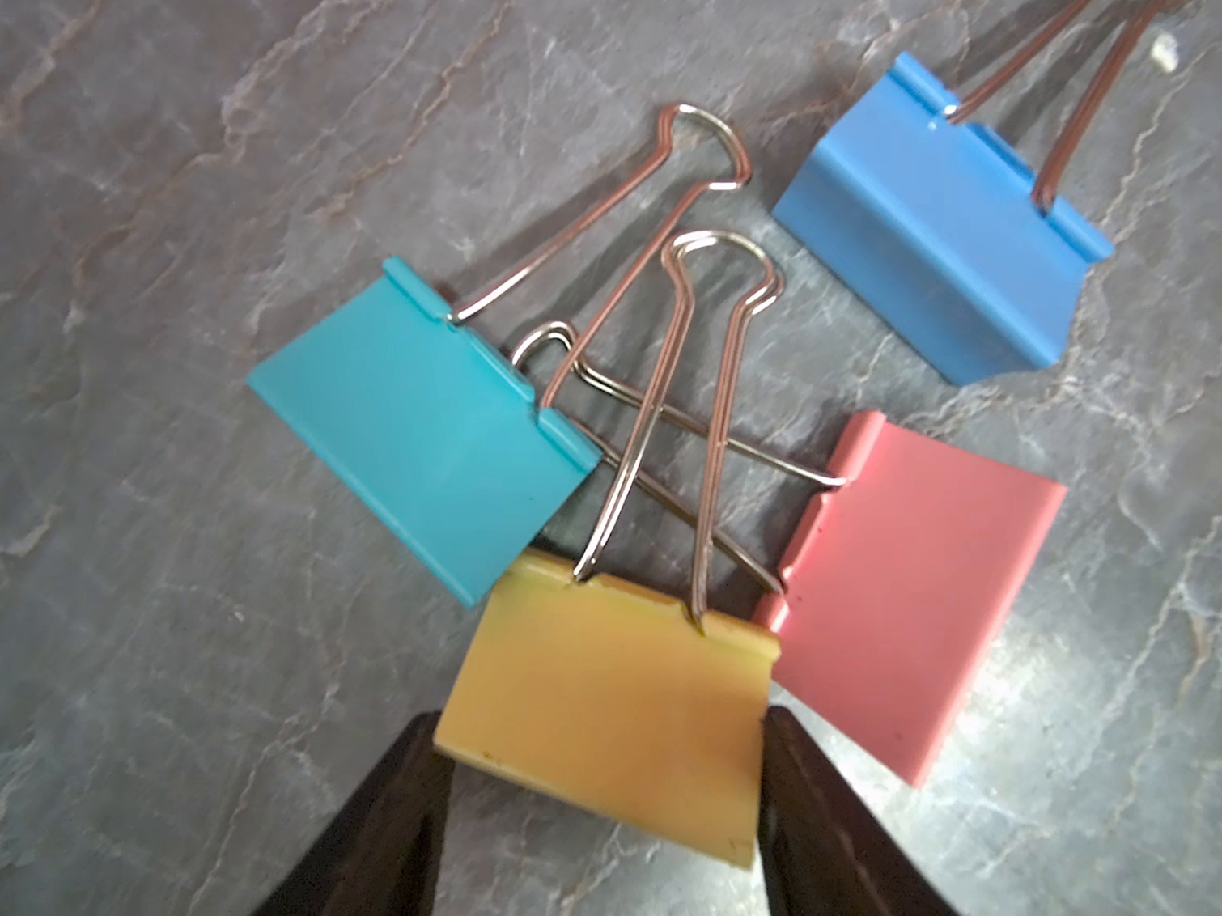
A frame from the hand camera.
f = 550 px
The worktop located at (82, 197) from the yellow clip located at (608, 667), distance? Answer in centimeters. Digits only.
14.1

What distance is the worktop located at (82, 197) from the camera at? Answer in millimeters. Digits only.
115

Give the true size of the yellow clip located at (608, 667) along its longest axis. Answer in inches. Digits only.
2.0

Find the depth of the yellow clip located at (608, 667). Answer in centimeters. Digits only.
9.2

